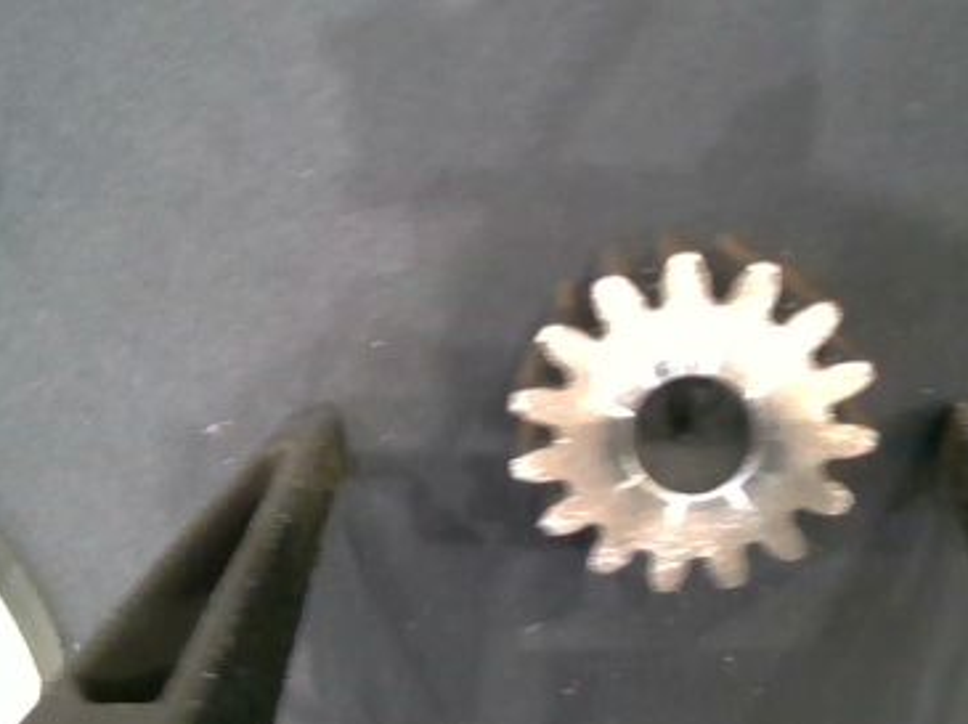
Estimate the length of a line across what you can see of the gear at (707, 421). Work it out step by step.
Real size ≈ 4.1 cm
Edges: (529, 421), (836, 421)
Size in pixels = 836 - 529 = 307 px
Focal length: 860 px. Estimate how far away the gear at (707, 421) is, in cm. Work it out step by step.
Distance from the camera = focal length · real size / size in pixels = 860 · 4.1 / 307 = 11.5 cm
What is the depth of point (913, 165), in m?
0.112
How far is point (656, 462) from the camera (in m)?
0.127
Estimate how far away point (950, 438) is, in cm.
12.1
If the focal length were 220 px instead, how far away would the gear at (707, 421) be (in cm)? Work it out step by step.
Distance from the camera = focal length · real size / size in pixels = 220 · 4.1 / 307 = 2.9 cm
